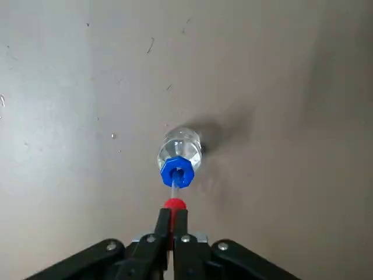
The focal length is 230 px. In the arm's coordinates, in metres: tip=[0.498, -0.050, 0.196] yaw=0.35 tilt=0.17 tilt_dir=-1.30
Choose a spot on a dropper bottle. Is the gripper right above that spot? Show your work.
Dropper bottle: at (180, 156)
Spot straight below the gripper: (180, 168)
Error right in the image ~ -0.001 m
Error up in the image ~ 0.011 m
Image right, in the arm's axes = (cos(yaw), sin(yaw)) = (cos(0.35), sin(0.35)) = (0.939, 0.343)
Image up, in the arm's axes = (-sin(yaw), cos(yaw)) = (-0.343, 0.939)
Move = error right * image right + error up * image up = -0.001 * (0.939, 0.343) + 0.011 * (-0.343, 0.939) = (-0.005, 0.010) m
New position = tip + move = (0.498, -0.050) + (-0.005, 0.010) = (0.493, -0.040) m
Length of the move = sqrt((-0.005)**2 + 0.010**2) = 0.011 m
Lined up (within 0.02 m)? 0.011 < 0.02, so yes
